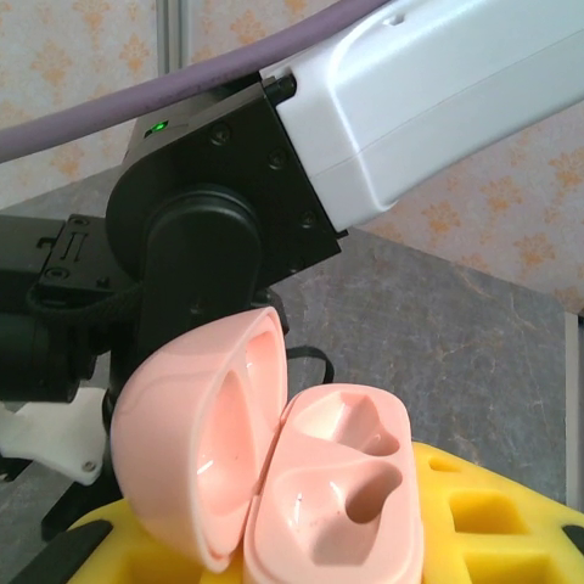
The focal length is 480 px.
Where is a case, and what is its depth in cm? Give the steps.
Position in the image: (331, 487)
Edges: (112, 445), (410, 445)
Size in the image = 410 - 112 = 298 px
Real size ~ 4.2 cm
Depth = focal length * real size / size in the image = 480 * 4.2 / 298 = 6.8 cm
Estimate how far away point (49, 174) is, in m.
0.656
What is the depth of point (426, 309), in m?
0.582
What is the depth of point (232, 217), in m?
0.133
